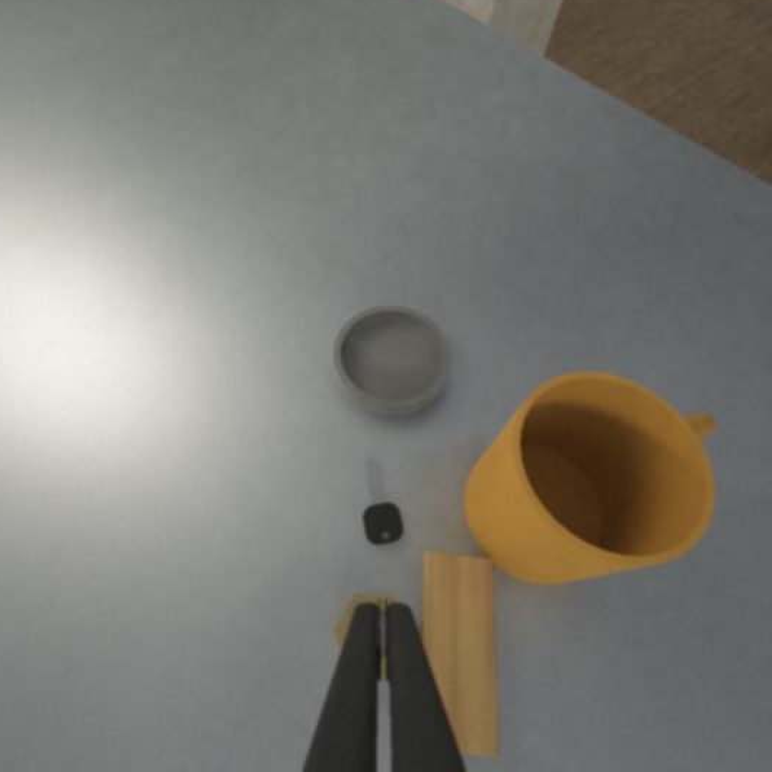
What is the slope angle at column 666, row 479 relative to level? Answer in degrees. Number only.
90
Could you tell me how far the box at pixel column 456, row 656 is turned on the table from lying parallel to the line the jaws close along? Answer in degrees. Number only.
84
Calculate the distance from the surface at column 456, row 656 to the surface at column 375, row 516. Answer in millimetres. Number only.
74
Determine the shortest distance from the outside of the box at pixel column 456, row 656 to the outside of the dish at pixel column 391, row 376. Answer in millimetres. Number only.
79
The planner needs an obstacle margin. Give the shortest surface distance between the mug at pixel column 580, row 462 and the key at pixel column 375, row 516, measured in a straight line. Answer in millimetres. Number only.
36
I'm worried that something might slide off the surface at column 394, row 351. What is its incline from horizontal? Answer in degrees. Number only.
0
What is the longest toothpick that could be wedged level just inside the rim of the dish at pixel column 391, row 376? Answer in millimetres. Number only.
65
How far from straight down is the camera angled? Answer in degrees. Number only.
27
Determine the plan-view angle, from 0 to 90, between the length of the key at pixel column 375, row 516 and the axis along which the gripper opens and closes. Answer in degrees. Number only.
78
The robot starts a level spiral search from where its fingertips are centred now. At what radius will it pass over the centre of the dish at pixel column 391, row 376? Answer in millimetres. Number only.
147
